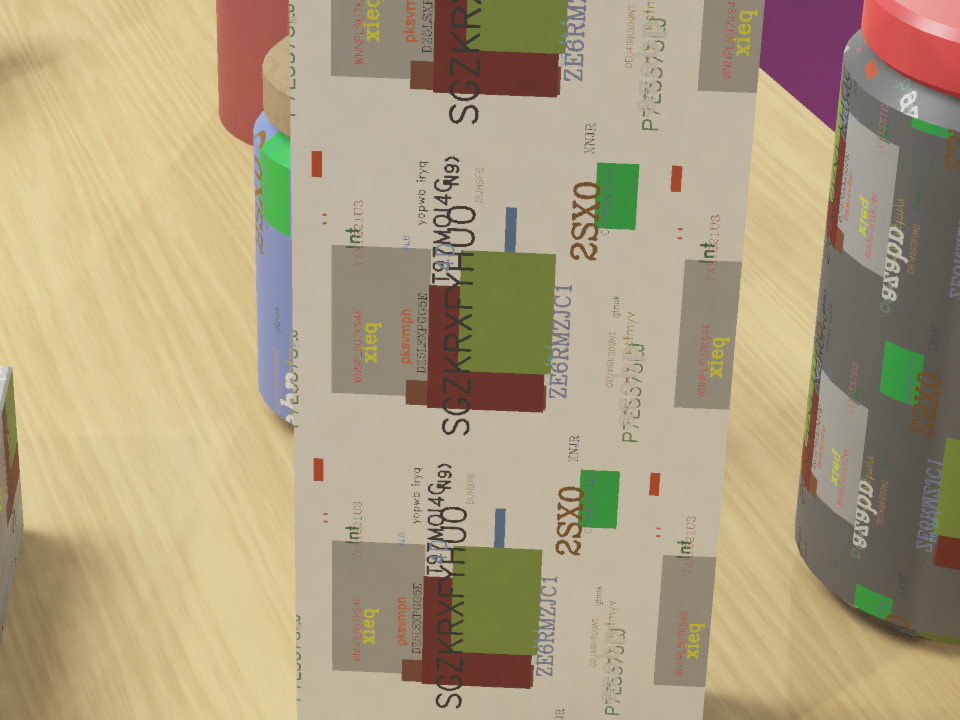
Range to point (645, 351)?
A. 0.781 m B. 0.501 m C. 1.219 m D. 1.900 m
B
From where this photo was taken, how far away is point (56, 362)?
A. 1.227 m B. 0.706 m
B
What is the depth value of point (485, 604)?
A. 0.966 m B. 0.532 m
B
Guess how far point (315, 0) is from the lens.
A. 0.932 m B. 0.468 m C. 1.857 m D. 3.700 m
B
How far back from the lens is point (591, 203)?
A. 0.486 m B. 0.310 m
A
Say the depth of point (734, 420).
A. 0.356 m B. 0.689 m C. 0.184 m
B
